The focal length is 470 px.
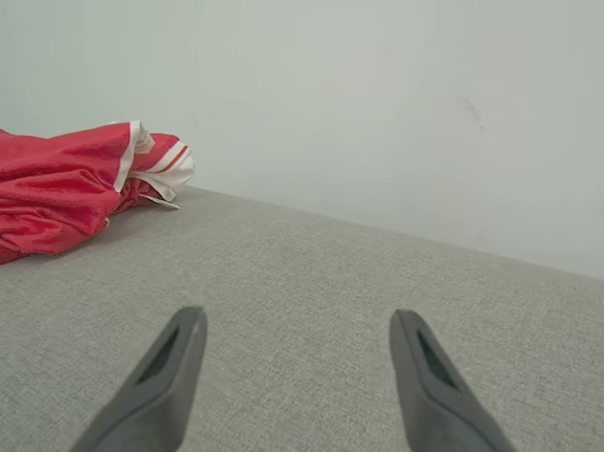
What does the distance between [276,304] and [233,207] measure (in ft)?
0.582

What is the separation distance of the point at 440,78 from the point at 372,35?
0.092 m

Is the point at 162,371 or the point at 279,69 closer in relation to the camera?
the point at 162,371

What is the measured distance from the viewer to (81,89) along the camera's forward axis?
865 millimetres

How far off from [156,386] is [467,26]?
51.1cm

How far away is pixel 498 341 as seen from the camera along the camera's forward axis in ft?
0.845

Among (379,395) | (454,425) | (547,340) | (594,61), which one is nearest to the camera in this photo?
(454,425)

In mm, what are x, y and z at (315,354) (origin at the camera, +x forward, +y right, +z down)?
(247, 6, 68)

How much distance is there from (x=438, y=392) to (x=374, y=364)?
0.166m

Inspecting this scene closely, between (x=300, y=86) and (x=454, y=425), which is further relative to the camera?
(x=300, y=86)

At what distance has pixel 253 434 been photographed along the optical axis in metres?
0.201

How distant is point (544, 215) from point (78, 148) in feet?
1.542

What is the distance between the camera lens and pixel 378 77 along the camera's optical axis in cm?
56.1

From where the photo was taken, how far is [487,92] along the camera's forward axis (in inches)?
19.90

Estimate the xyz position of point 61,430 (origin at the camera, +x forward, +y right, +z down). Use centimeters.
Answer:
(20.7, -11.0, 9.3)

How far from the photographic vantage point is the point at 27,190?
0.346 metres

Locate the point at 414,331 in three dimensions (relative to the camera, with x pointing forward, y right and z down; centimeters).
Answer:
(9.5, 2.3, 2.1)

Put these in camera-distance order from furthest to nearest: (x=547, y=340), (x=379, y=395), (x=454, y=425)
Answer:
(x=547, y=340), (x=379, y=395), (x=454, y=425)

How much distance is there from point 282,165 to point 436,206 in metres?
0.228

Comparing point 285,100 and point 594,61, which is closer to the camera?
point 594,61

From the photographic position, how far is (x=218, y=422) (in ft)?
0.677

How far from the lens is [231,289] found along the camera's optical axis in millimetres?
304

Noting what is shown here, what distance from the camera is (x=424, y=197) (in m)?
0.588
